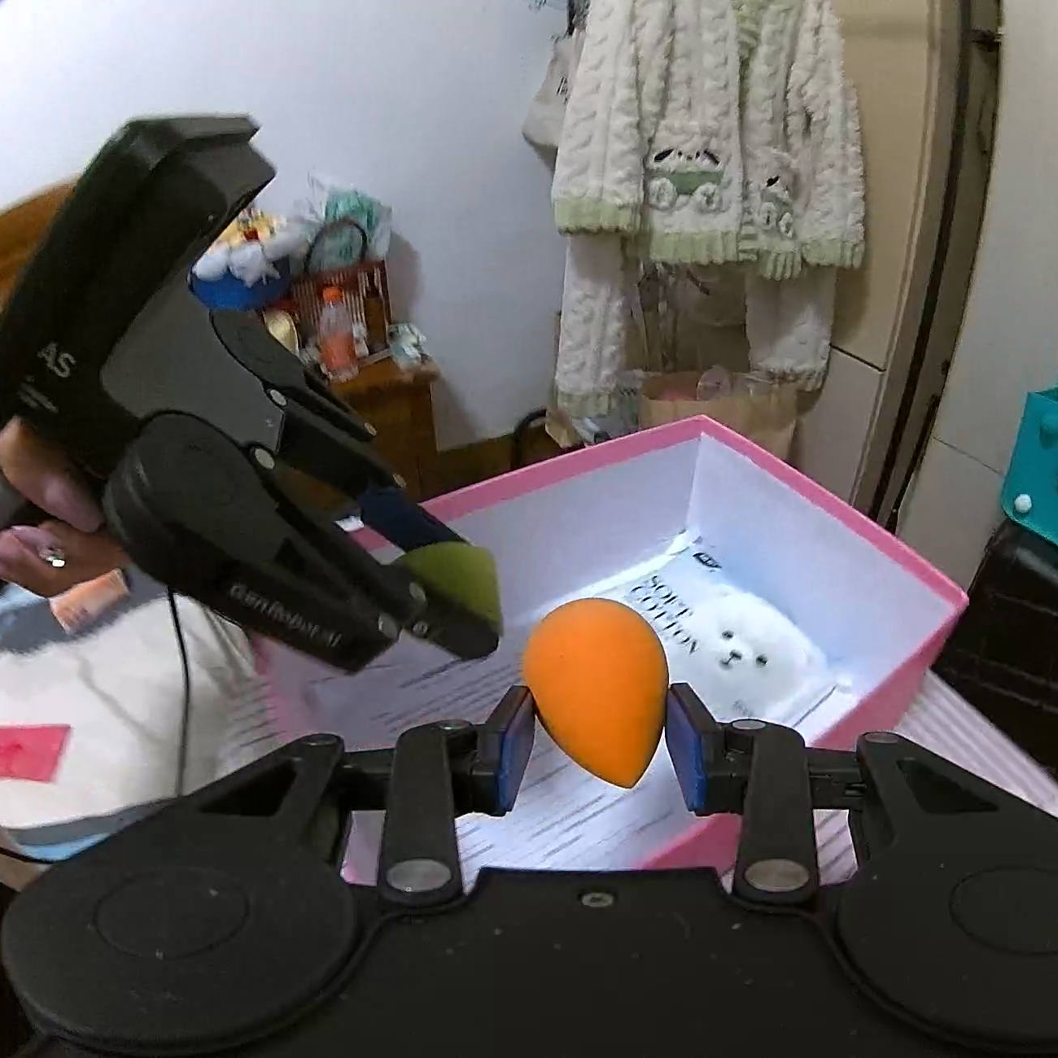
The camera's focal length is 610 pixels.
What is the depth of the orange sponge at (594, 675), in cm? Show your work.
True size ≈ 4.2 cm
Opposite edges: (585, 767), (603, 600)
Apparent size = sqrt((603 - 585)^2 + (767 - 600)^2) = 168 px
Depth = focal length * true size / apparent size = 610 * 4.2 / 168 = 15.2 cm
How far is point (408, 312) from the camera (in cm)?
135.0
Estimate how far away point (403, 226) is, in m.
1.212
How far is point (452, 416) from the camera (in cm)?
159.4
